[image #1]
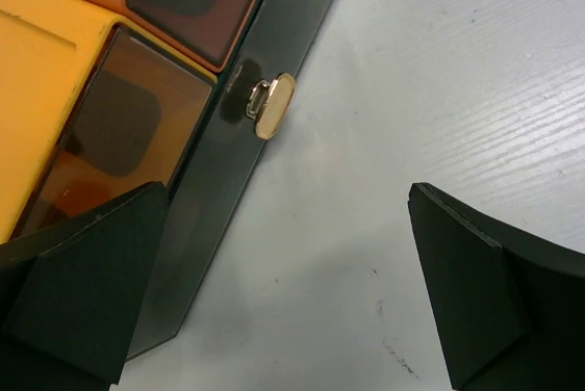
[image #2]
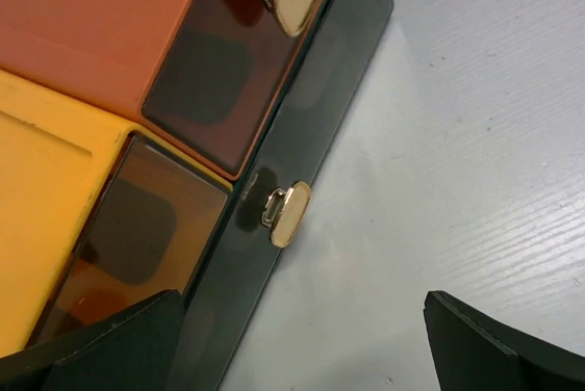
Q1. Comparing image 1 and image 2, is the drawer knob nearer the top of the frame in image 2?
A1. no

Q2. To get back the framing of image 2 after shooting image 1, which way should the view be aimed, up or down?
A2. up

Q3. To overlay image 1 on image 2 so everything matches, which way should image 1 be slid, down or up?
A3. down

